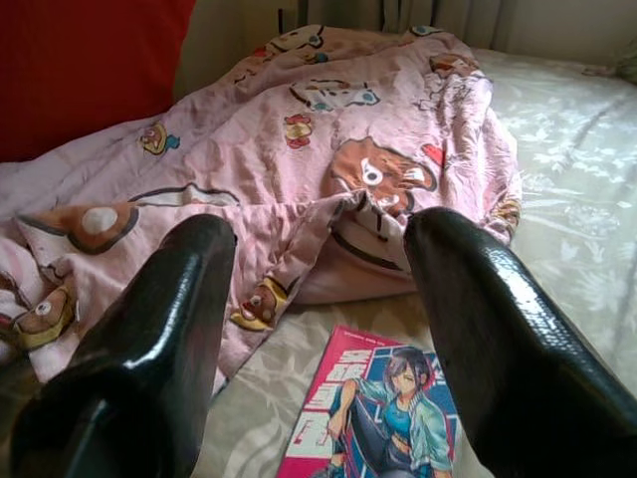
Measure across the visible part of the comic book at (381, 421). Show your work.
True size: about 15.1 cm
Edges: (305, 400), (457, 442)
Size in pixels = sqrt((457 - 305)^2 + (442 - 400)^2) = 158 px
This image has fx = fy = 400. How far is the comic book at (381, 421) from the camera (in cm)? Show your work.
Depth = focal length * true size / size in pixels = 400 * 15.1 / 158 = 38.2 cm
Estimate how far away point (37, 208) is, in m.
0.536
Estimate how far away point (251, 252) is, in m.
0.494
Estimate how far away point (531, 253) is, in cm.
58.9
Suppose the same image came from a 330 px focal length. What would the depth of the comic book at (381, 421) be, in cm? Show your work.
Depth = focal length * true size / size in pixels = 330 * 15.1 / 158 = 31.5 cm
